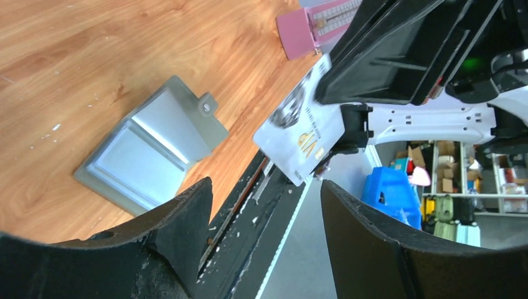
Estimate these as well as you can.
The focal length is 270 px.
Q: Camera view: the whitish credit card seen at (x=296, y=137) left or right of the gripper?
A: Right
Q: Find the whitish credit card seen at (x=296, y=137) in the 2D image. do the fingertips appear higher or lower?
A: Lower
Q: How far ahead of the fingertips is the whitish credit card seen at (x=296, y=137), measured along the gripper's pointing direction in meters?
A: ~0.018m
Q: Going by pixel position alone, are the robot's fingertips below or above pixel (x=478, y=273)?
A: Above
